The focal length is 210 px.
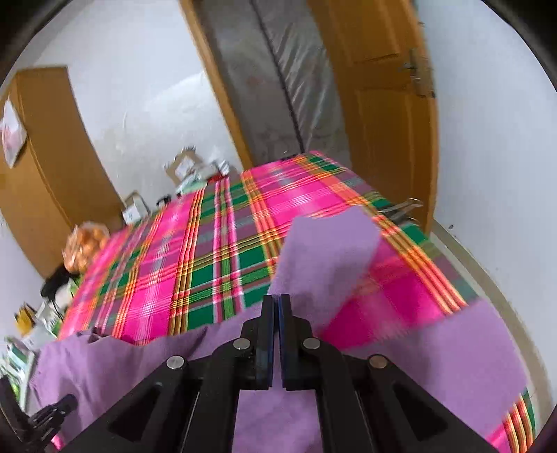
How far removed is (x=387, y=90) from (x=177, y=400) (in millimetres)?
1112

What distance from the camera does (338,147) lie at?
5.172 feet

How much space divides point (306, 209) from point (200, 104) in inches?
45.75

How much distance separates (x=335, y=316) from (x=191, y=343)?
146 mm

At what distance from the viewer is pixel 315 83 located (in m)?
1.240

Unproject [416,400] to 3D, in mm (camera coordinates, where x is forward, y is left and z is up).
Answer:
(42, -43, -48)

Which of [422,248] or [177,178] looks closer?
[422,248]

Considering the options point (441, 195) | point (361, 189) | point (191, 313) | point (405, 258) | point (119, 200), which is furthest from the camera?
point (119, 200)

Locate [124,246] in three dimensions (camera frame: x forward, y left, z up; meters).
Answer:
(0.481, 0.418, -0.005)

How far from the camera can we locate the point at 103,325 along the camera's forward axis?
26.7cm

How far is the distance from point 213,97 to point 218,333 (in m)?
1.307

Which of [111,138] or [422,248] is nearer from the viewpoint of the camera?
[422,248]

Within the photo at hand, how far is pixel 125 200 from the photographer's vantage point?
50.80 inches

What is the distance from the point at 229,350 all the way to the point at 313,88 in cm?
172.4

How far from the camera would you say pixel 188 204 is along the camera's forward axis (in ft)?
1.748

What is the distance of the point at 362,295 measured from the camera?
19.6 cm

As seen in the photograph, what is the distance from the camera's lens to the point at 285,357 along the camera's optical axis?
0.070m

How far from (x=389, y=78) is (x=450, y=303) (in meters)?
0.950

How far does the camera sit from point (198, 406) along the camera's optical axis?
44mm

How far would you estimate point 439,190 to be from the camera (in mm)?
895

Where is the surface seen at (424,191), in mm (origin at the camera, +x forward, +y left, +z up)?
(727, -629, 226)

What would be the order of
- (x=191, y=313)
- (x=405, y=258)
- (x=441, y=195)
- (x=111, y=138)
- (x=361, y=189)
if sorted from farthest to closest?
(x=111, y=138) → (x=441, y=195) → (x=361, y=189) → (x=191, y=313) → (x=405, y=258)

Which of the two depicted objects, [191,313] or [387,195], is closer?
[191,313]
